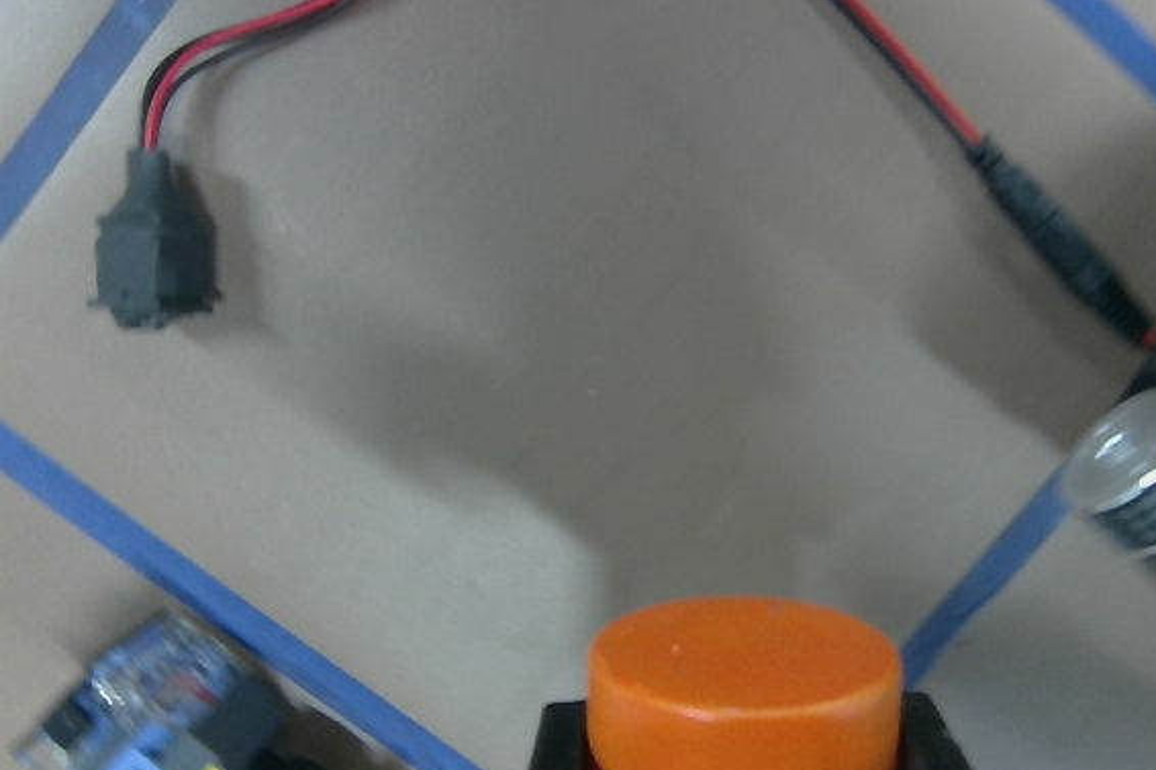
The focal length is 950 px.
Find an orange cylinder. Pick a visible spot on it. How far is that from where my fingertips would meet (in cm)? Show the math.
Where the fingertips would meet: at (732, 751), depth ≈ 16.0 cm
Orange cylinder: at (742, 713), depth ≈ 12.1 cm
Forward = object depth - fingertip depth = 12.1 - 16.0 = -3.9 cm
Right of the fingertips ≈ -0.2 cm
Down from the fingertips ≈ -1.9 cm
Total distance = √(forward² + right² + down²) = √((-3.9)² + (-0.2)² + (-1.9)²) = 4.3 cm
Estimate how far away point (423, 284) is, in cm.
22.2
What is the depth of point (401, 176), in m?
0.219
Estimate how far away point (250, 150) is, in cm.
21.6
